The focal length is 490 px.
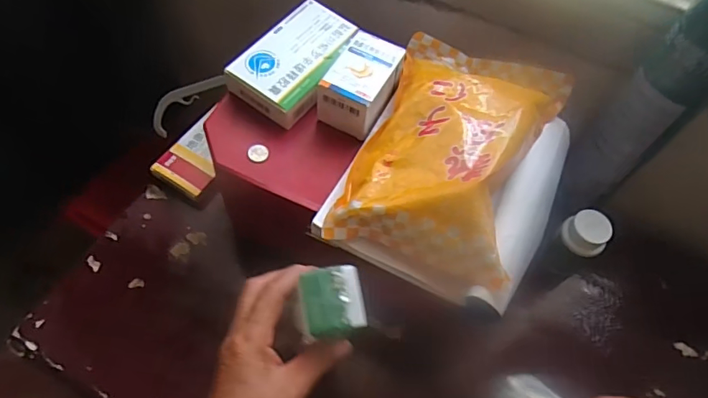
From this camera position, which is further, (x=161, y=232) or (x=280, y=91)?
(x=161, y=232)

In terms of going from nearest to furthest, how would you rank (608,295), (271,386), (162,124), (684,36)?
(271,386) < (684,36) < (608,295) < (162,124)

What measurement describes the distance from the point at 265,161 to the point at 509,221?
0.222 m

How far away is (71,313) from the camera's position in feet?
1.641

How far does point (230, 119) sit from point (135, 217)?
18.6 cm

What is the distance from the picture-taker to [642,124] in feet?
1.501

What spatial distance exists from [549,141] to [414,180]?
5.85 inches

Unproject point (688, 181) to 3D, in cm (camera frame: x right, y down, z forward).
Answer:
(38.9, -2.0, 57.3)

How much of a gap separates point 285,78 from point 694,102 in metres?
0.355

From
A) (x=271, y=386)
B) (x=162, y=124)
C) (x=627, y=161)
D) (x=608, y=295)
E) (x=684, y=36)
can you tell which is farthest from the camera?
(x=162, y=124)

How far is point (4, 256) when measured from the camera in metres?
1.142

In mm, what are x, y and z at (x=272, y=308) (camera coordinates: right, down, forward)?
(-60, 81, 362)

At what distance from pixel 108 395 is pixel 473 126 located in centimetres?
41.5

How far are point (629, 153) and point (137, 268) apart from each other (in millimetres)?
520

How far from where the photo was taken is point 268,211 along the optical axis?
646 mm

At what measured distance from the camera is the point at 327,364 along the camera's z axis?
369mm

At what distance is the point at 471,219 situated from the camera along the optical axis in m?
0.370

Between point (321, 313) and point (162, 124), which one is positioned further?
point (162, 124)

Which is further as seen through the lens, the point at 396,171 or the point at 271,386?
the point at 396,171

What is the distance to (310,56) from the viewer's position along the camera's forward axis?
477mm

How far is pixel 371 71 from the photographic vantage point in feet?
1.473

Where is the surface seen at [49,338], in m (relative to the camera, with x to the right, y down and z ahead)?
(-0.299, 0.137, 0.485)

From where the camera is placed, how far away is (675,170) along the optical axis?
22.51 inches
